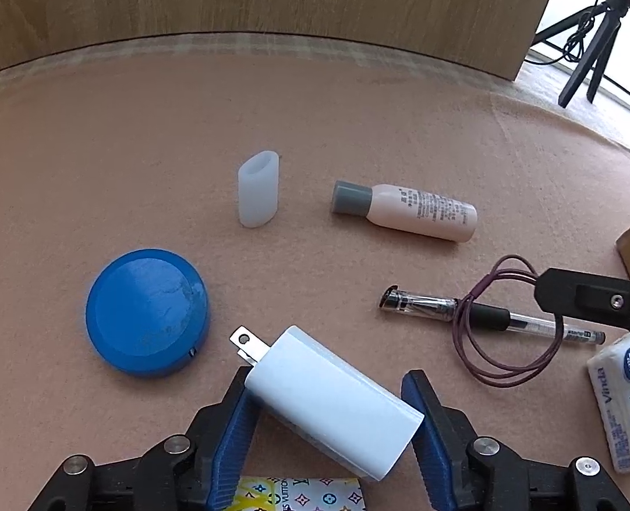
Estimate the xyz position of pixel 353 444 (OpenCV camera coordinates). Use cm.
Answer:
(1.0, 5.1, 8.6)

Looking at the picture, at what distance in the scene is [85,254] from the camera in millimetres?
140

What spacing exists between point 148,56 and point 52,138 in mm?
104

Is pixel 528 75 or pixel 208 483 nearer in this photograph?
pixel 208 483

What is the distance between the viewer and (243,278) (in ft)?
0.487

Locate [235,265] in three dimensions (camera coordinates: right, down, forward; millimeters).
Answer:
(-34, 4, 151)

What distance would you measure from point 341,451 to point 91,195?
164 millimetres

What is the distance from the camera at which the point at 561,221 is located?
21.0 centimetres

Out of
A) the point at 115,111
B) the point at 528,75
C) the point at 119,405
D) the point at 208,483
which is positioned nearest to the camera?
the point at 208,483

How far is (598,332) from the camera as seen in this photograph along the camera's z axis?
0.524ft

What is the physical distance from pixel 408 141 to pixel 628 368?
18.9 cm

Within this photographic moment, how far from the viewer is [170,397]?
0.118 metres

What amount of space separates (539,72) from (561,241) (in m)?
0.338

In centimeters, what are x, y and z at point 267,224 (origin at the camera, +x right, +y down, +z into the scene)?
(-2.2, -1.4, 16.4)

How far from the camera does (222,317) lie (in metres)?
0.138

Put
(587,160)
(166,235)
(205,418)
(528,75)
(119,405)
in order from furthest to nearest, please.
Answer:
(528,75) → (587,160) → (166,235) → (119,405) → (205,418)

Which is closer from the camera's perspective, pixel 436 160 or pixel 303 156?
pixel 303 156

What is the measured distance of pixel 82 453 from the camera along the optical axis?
0.325 feet

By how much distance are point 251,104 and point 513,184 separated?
0.596 ft

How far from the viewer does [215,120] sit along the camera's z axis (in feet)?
0.644

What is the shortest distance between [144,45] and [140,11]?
3.3 centimetres

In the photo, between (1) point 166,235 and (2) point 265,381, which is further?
(1) point 166,235

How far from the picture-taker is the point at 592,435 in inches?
5.24
